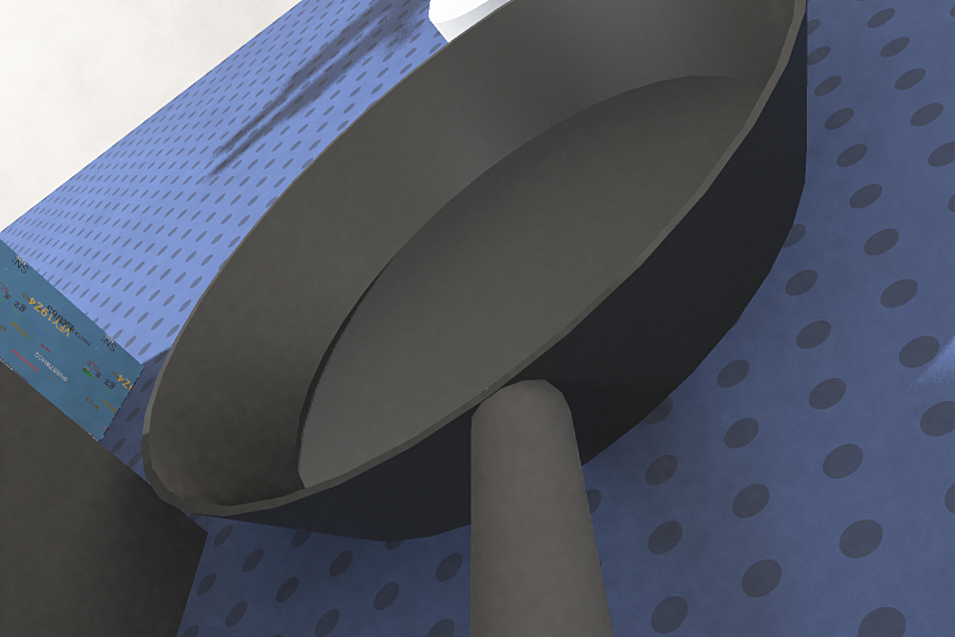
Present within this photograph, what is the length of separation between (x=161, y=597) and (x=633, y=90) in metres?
0.231

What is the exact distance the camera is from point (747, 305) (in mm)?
291

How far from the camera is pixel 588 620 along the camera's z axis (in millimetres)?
170

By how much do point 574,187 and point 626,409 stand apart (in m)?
0.130

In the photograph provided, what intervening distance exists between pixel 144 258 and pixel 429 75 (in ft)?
1.068

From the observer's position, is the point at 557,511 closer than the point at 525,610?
No

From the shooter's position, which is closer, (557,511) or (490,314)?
(557,511)

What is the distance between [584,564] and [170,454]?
20.0 centimetres

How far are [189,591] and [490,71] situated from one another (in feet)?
0.709

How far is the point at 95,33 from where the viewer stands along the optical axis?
3.381ft

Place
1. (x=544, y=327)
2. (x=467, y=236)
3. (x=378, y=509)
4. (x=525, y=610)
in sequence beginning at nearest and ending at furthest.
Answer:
(x=525, y=610), (x=378, y=509), (x=544, y=327), (x=467, y=236)

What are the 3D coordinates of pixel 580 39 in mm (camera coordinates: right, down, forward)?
(37, -100, 425)

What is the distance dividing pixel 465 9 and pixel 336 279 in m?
0.152

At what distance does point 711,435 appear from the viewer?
26.5 cm

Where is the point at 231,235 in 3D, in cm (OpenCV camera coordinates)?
(-13.1, -4.4, 62.9)

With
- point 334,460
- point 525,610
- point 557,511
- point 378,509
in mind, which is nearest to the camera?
point 525,610

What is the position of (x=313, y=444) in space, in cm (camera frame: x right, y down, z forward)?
(-5.3, 4.1, 38.1)

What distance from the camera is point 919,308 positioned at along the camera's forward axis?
251 mm

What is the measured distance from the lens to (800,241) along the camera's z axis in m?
0.295

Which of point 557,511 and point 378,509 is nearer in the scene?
point 557,511

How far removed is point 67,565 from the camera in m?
0.337

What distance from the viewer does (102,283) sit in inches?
29.11

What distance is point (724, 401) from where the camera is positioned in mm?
270
